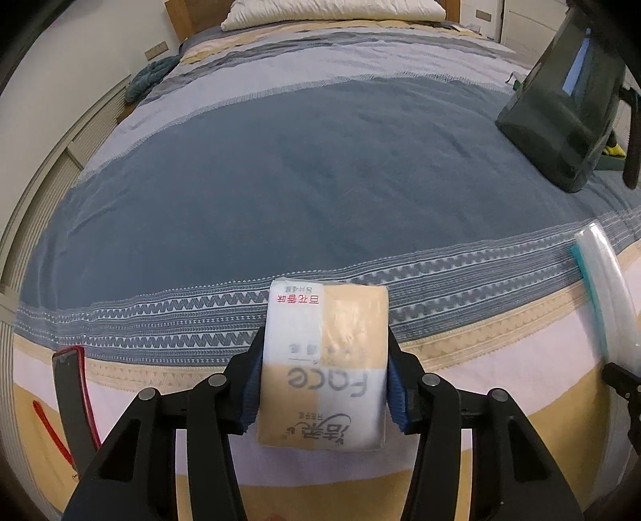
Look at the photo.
Operator: Compute the depth of the striped bedspread at (x=280, y=160) in camera coordinates. Tell me briefly.
Robot: Estimated at 19.2 centimetres.
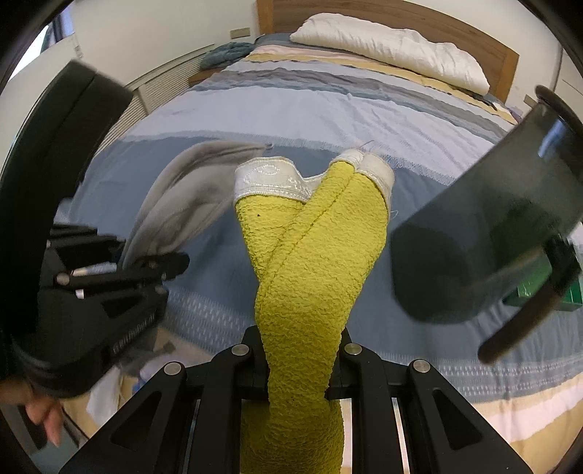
Operator: Compute the depth of the yellow cloth at (x=313, y=255) in camera coordinates. Tell me briefly.
Robot: Estimated at 8.4 centimetres.
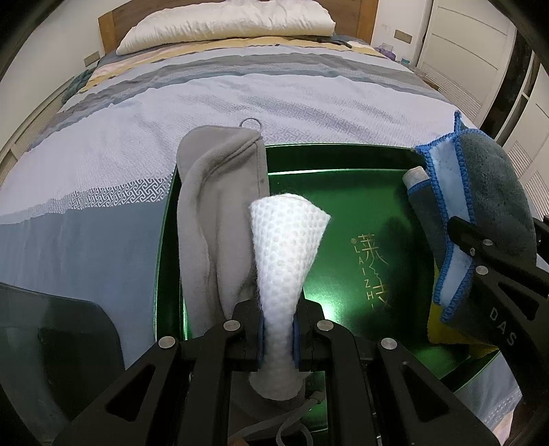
Operator: Compute the depth of the green tray at (x=343, y=164) in camera coordinates. Tell me briefly.
Robot: Estimated at 18.8 centimetres.
